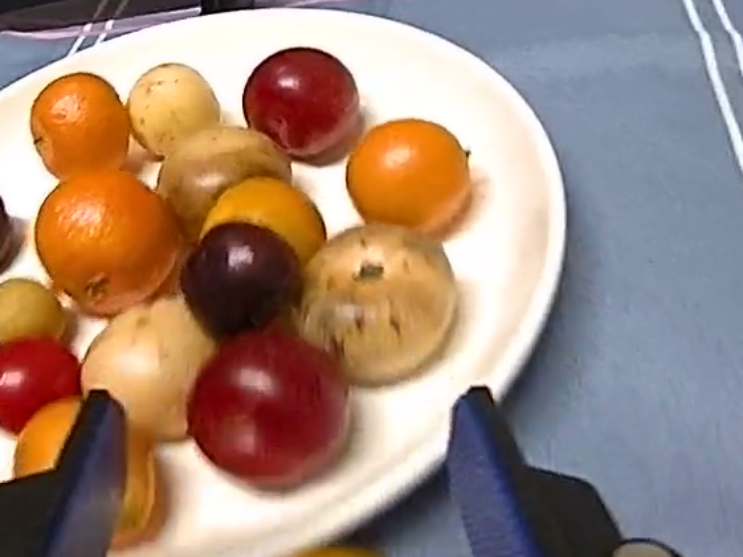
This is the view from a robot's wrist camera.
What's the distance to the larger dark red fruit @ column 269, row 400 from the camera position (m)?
0.181
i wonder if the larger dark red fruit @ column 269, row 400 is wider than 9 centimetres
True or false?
false
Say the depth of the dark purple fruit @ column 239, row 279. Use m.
0.204
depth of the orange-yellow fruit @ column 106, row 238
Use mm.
238
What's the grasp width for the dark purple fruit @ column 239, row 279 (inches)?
1.2
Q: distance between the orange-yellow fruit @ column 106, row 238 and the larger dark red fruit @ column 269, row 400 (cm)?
8.3
